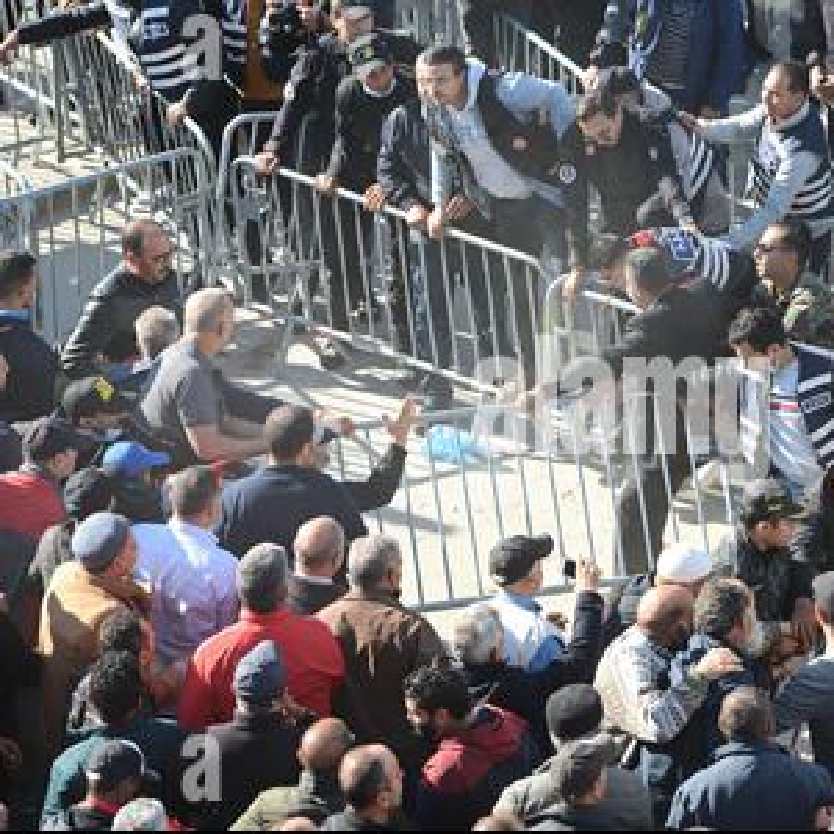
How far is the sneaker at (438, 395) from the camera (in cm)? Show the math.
Opposite edges: (435, 374), (435, 411)
True size across the view ≈ 17.3 cm
Size in the image = 411 − 374 = 37 px
Focal length ≈ 3170 px
Depth = focal length × true size / size in the image = 3170 × 17.3 / 37 = 1482.2 cm
